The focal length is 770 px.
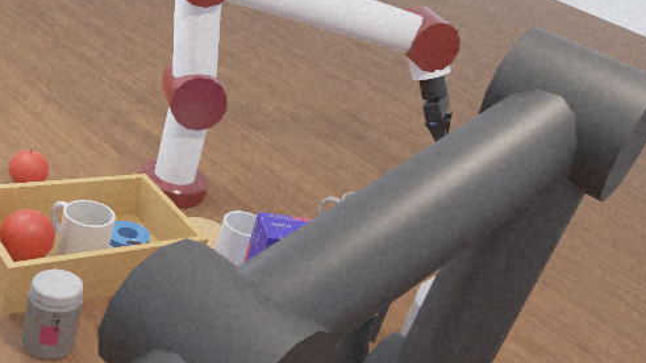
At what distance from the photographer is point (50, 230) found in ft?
3.501

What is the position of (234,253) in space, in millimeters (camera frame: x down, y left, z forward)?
(106, 130, 1135)

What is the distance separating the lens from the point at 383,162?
1831mm

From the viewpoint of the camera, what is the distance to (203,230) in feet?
4.273

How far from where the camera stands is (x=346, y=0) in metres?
1.337

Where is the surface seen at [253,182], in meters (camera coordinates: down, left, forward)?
(0.001, 0.139, 1.533)

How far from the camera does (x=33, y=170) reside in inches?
48.69

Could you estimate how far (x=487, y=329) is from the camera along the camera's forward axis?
698 millimetres

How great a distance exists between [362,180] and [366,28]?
42.3cm

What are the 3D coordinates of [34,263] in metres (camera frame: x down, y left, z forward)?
(0.104, 0.366, 0.967)

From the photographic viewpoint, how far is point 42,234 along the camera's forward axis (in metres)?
1.053

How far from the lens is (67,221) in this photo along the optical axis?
1066 mm

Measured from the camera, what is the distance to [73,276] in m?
0.930
